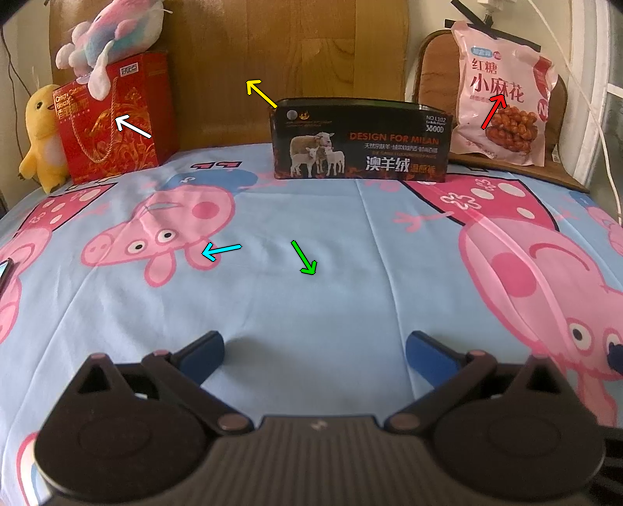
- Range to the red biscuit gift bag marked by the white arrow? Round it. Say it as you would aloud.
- thirty-two centimetres
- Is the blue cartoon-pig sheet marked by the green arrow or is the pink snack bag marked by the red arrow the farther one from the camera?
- the pink snack bag
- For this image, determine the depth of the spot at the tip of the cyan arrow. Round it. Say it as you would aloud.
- twenty centimetres
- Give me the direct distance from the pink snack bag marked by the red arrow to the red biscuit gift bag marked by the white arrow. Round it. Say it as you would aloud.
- fifty-nine centimetres
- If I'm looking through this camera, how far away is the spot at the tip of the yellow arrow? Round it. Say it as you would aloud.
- forty-one centimetres
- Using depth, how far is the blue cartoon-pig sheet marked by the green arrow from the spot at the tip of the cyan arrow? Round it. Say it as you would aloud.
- eight centimetres
